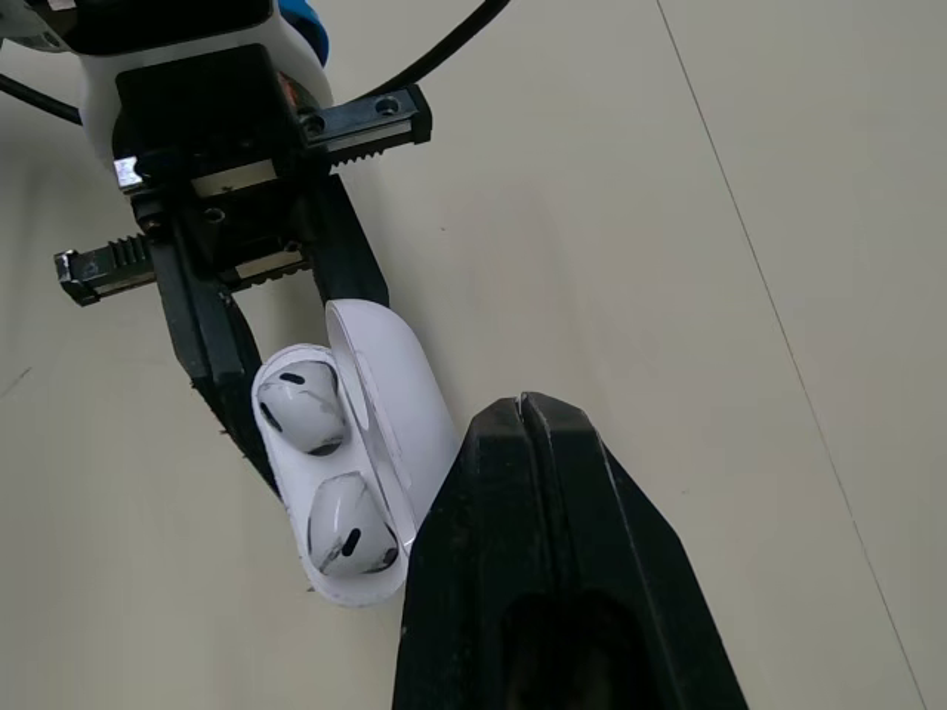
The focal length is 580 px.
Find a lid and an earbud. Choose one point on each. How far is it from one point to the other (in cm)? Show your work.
Lid: at (412, 443), depth ~ 9.7 cm
Earbud: at (301, 406), depth ~ 10.8 cm
Offset across the image ~ 2.3 cm
Depth offset = 10.8 - 9.7 = 1.1 cm
Total distance = sqrt(offset across the image**2 + depth offset**2) = sqrt(2.3**2 + 1.1**2) = 2.5 cm
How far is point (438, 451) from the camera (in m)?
0.097
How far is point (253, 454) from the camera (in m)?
0.128
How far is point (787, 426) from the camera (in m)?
0.266
